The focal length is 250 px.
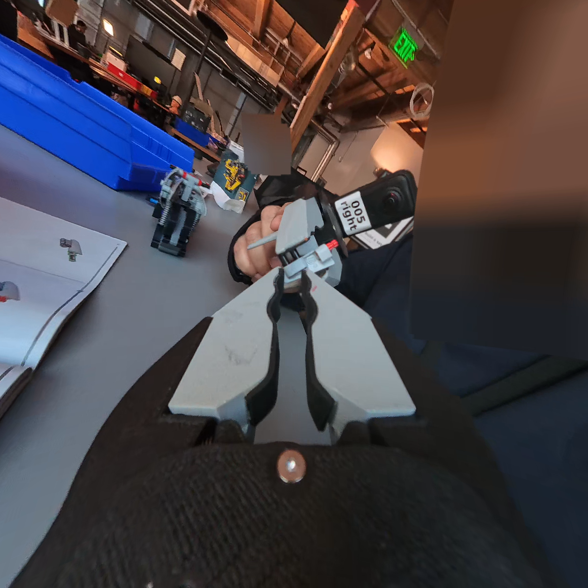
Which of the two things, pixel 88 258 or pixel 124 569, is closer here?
pixel 124 569

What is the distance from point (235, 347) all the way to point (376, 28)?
178.25 inches

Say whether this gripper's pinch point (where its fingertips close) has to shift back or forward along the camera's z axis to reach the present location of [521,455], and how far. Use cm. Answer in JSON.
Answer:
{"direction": "forward", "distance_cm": 4.6}

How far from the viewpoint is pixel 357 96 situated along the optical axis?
16.188 ft

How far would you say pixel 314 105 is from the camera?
128.48 inches

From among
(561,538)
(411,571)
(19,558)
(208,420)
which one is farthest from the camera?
(561,538)

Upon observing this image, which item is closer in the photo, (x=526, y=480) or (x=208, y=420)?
(x=208, y=420)

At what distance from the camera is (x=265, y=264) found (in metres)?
0.252

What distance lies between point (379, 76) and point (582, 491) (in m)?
5.870

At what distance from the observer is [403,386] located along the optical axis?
0.229 feet

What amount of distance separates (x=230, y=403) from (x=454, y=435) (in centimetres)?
5.6

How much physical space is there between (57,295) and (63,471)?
0.375 feet

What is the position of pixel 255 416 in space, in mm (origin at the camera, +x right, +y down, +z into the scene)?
(-11, 36, 73)

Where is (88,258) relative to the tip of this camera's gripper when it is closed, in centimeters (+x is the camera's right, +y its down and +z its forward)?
(-19.1, -1.8, 7.6)

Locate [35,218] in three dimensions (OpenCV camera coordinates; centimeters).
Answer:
(-24.8, -7.3, 23.7)

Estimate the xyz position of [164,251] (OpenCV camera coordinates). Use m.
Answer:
(-0.164, -0.054, 0.313)

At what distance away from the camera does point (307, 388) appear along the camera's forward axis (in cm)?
7.8

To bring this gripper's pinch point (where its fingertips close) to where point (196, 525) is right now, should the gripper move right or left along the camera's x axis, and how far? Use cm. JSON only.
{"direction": "left", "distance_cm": 1.7}

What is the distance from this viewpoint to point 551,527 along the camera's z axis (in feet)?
0.547

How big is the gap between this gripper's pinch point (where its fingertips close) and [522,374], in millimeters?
234

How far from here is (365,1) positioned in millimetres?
2732

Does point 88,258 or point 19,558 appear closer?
point 19,558

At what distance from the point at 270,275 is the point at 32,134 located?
19.56 inches

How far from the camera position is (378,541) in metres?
0.041

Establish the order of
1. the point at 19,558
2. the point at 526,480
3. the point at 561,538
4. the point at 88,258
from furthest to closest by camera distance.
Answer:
the point at 88,258
the point at 526,480
the point at 561,538
the point at 19,558

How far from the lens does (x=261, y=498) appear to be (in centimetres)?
4.5

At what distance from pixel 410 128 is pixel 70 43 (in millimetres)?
5041
